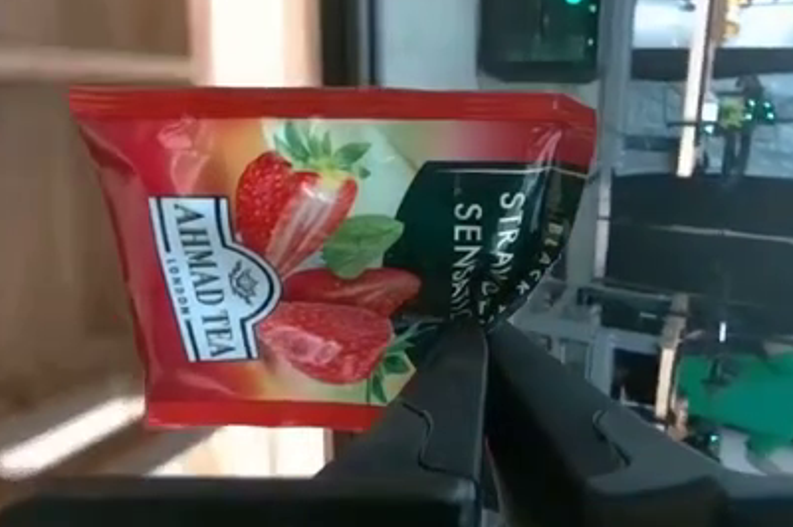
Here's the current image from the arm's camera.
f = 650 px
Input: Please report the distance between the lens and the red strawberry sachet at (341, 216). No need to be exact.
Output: The depth is 0.10 m.
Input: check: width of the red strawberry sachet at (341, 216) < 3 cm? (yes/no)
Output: no
